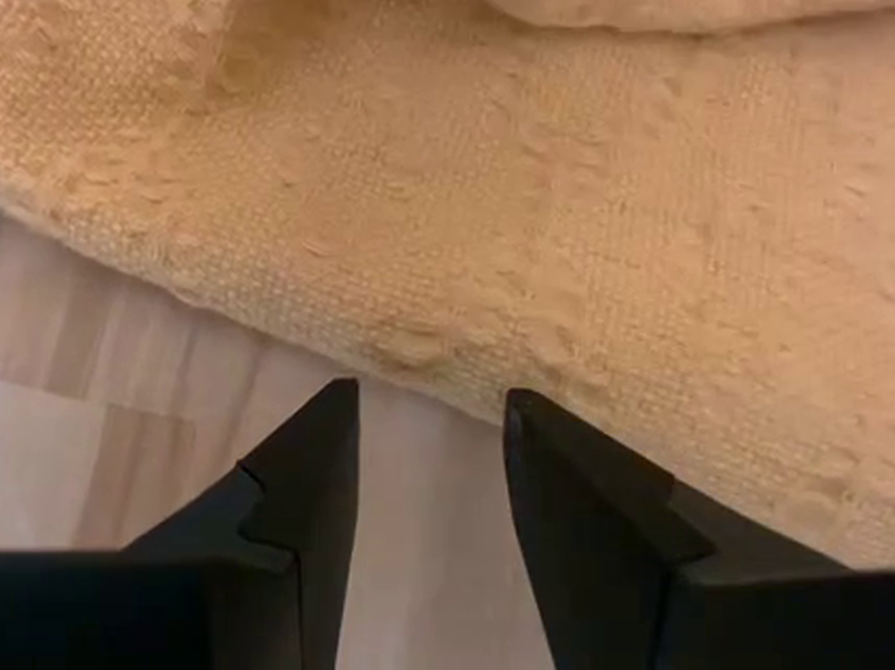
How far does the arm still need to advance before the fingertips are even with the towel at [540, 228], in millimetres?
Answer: 24 millimetres along the approach axis.
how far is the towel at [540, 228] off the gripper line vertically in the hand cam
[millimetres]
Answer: Looks like 24 millimetres up.
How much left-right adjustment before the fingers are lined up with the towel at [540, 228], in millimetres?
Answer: About 21 millimetres to the right, I think.
